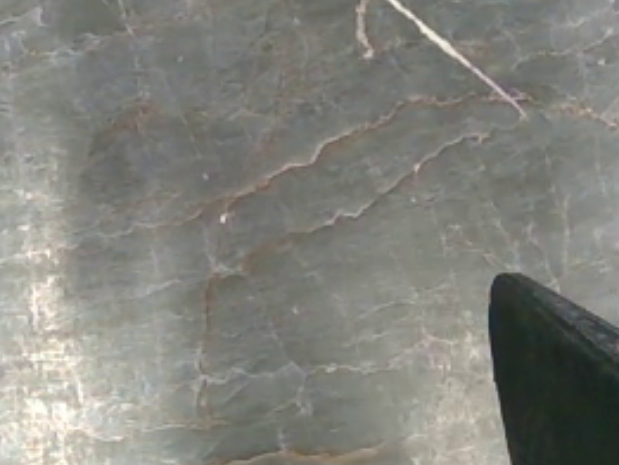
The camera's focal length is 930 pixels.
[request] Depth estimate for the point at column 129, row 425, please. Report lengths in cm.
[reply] 29.2 cm
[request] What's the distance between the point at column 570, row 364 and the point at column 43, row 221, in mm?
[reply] 202 mm
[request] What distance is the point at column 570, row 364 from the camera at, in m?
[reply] 0.117 m
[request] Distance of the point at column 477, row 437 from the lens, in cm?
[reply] 30.9 cm
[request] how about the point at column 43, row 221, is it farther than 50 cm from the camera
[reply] no
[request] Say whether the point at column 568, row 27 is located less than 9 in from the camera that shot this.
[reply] no
